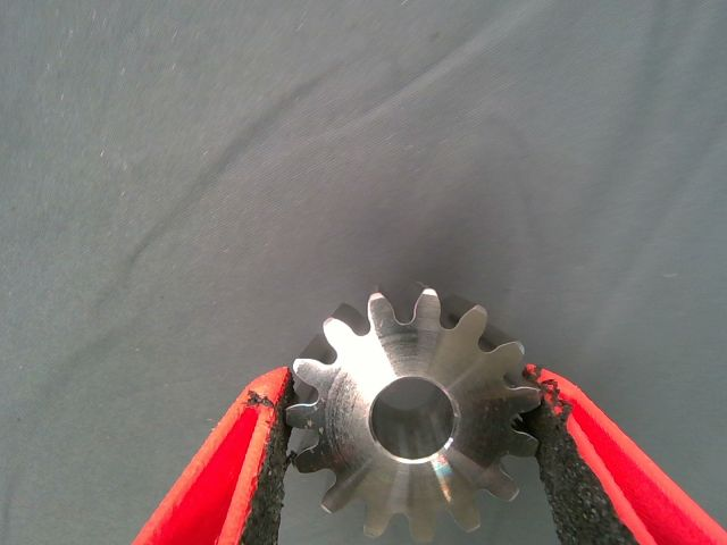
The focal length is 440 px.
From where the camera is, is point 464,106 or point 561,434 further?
point 464,106

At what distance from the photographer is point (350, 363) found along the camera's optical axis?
81mm

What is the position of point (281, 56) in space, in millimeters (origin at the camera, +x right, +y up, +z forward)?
(-28, 65, 135)

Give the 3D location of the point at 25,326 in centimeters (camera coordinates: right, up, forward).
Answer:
(-11.9, -2.1, 14.9)

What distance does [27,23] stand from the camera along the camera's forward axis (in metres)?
0.13

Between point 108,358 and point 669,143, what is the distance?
0.691 feet

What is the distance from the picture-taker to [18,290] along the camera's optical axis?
146 millimetres

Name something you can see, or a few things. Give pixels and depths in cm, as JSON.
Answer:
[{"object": "smaller gear", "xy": [414, 414], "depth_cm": 8.8}]

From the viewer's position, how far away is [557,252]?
15.6 centimetres

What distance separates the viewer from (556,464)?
0.08m

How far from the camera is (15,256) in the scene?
14.4 cm

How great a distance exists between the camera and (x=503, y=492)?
82 mm

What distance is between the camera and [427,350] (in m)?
0.08

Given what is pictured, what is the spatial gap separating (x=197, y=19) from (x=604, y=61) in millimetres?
130

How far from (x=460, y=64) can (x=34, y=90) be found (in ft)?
0.43

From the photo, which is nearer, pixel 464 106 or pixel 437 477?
pixel 437 477

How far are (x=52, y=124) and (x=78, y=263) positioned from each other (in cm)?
4.5
